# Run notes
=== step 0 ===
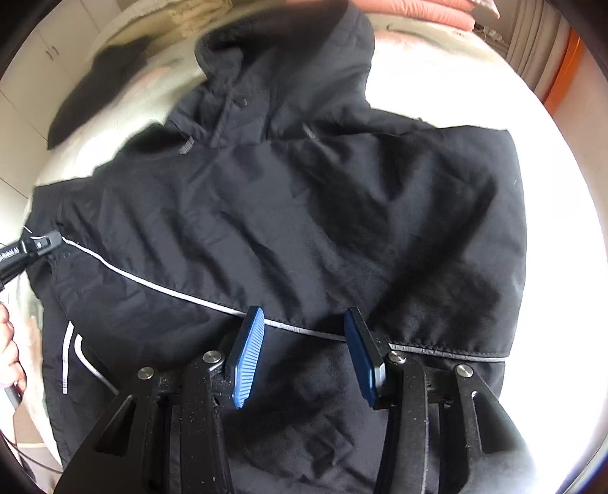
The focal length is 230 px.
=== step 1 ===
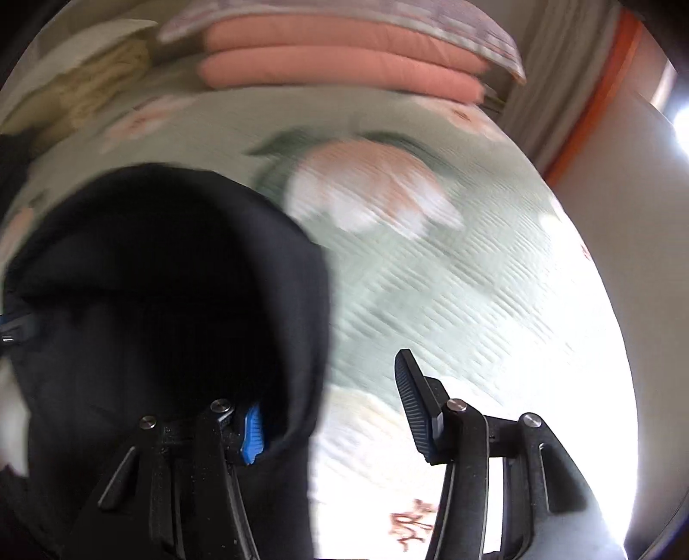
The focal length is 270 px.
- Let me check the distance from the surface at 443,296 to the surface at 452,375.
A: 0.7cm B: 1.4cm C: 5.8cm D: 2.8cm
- C
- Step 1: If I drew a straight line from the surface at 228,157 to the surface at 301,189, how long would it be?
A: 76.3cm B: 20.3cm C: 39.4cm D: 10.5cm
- D
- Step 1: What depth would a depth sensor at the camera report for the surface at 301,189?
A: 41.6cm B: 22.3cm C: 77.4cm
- B
